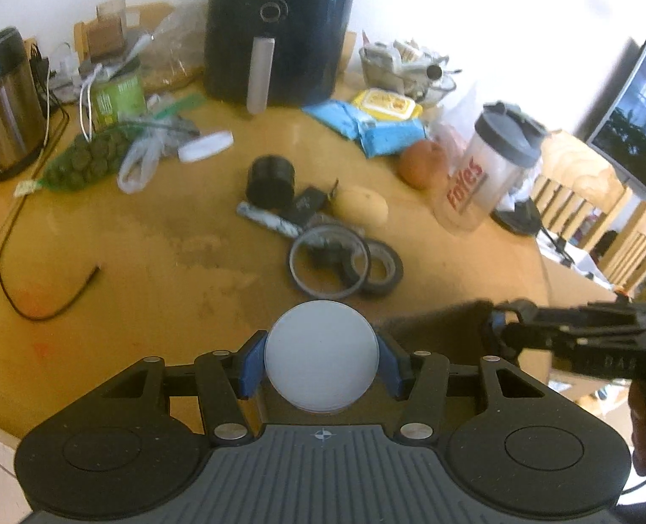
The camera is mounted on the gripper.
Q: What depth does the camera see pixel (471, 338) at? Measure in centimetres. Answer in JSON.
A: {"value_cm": 29.8}
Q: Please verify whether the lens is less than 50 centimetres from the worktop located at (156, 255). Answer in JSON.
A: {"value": true}
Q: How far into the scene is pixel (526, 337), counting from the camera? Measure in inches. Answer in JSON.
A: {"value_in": 6.8}
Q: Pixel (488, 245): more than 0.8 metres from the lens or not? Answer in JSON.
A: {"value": false}
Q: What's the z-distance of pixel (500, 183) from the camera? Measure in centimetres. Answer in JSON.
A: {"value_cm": 33.8}
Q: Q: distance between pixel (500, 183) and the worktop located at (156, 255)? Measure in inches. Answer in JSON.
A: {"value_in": 16.5}
